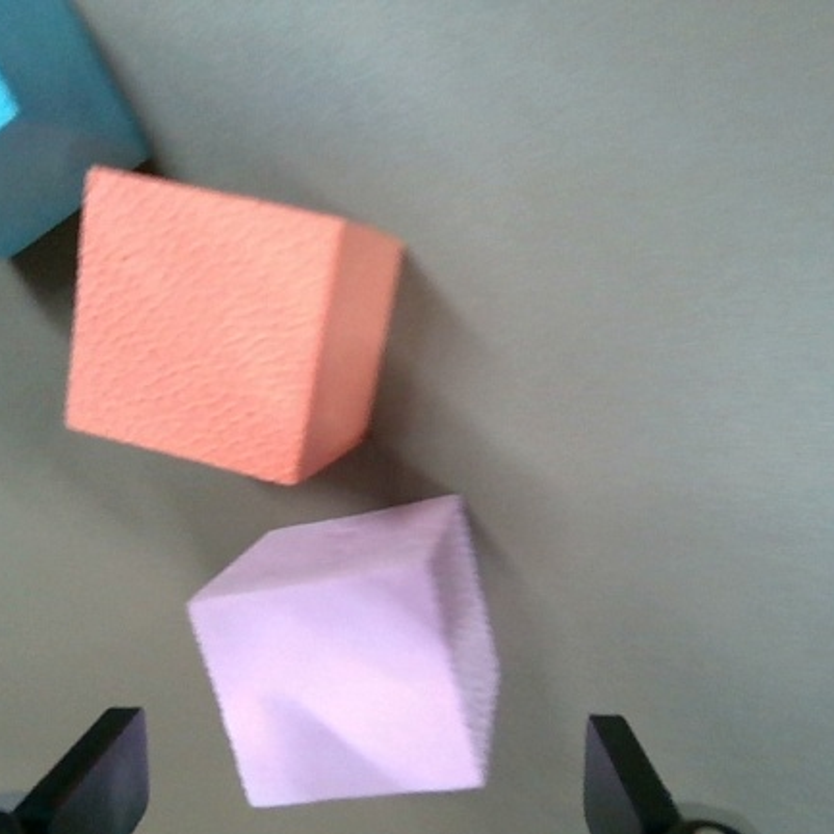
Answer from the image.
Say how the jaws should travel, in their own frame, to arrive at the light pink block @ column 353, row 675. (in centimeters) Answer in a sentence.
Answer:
In the tool frame, the light pink block @ column 353, row 675 is offset from the fingertips by 0.4 centimetres left, 1.2 centimetres up and 1.5 centimetres forward.
